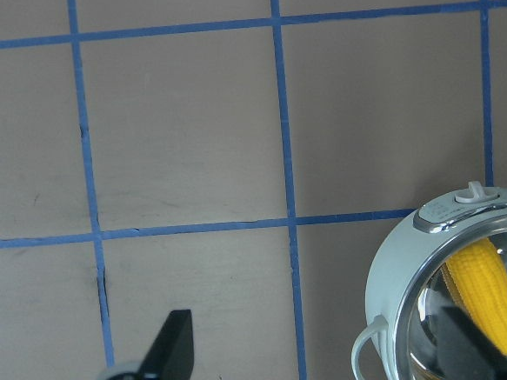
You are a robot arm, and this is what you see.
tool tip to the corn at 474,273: 0.296 m
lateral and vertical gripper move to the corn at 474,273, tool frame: right: 0.177 m, then down: 0.066 m
